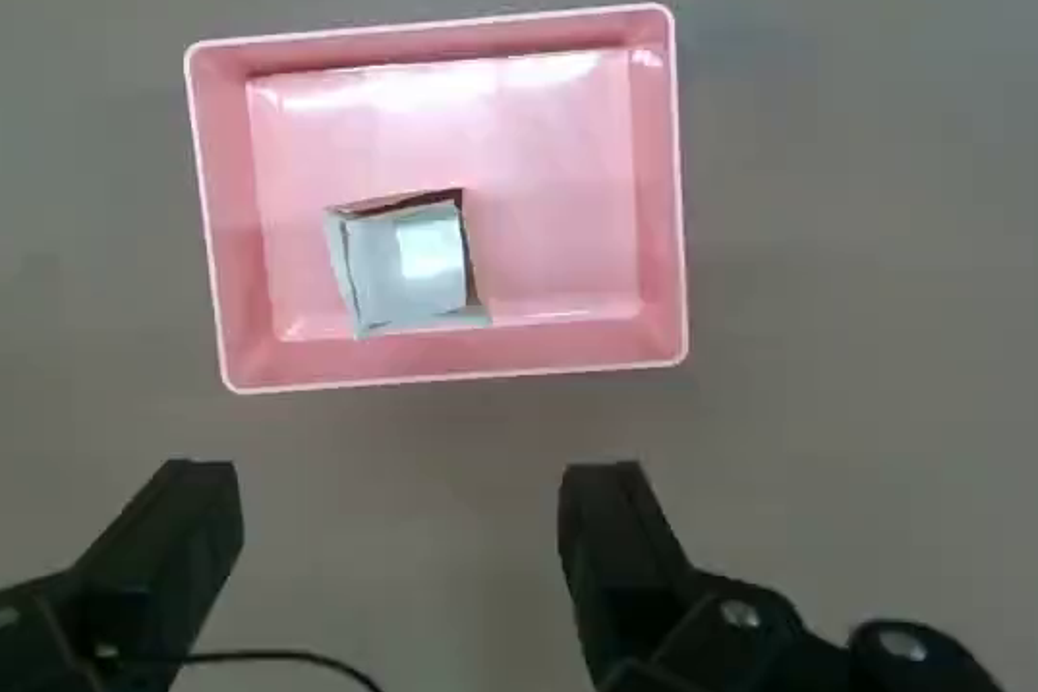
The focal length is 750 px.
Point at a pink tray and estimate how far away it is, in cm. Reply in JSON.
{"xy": [544, 115], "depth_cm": 58.6}
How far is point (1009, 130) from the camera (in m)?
0.577
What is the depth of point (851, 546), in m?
0.628
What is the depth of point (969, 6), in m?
0.566
